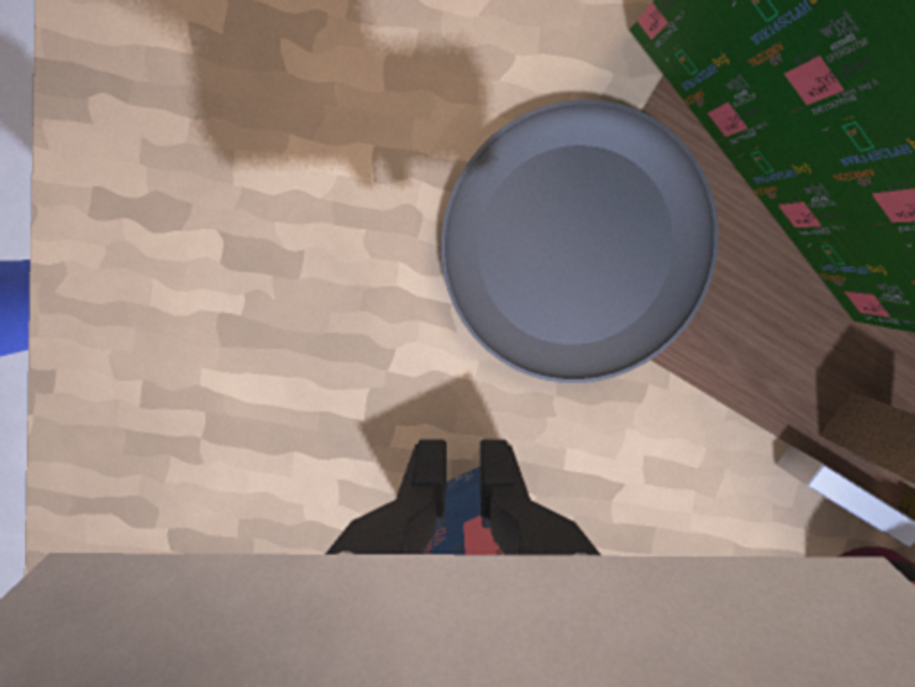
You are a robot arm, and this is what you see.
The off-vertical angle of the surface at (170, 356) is 90 deg.
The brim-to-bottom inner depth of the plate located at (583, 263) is 0.009 meters.
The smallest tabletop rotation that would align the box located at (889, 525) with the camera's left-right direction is 31 deg.
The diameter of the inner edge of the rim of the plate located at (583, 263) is 0.135 meters.
